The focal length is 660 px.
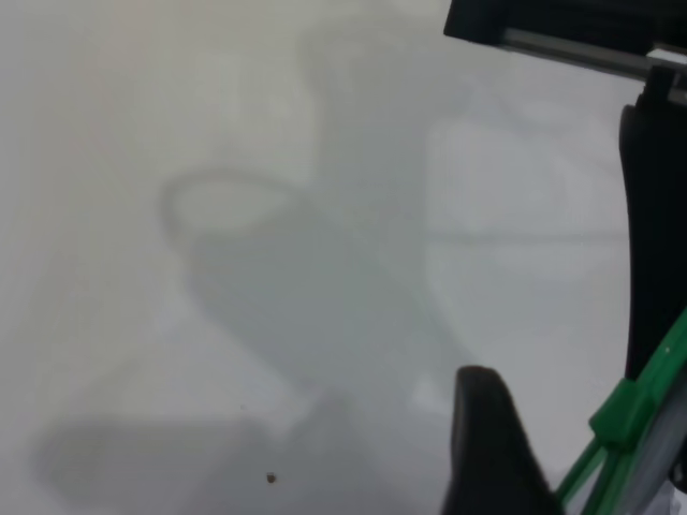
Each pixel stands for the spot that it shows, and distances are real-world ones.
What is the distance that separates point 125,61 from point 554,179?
0.819ft

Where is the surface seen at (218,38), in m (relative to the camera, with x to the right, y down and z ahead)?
(-0.071, -0.122, 0.354)

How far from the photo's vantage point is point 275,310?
12.57 inches

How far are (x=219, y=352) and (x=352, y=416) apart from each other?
70mm

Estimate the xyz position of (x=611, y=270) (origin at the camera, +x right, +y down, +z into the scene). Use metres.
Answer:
(0.153, 0.003, 0.389)

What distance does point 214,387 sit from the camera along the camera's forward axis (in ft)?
0.986

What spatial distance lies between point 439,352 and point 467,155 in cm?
12.0

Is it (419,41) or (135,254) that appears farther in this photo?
(419,41)

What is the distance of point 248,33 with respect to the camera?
36.1 cm

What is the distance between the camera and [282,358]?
31.4 cm

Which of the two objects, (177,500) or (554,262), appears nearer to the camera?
(177,500)

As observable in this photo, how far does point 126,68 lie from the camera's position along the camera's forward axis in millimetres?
332

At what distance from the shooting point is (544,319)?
0.365 meters

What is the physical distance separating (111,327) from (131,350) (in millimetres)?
13

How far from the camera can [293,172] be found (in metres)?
0.344

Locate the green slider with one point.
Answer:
[628, 412]

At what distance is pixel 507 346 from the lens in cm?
35.4
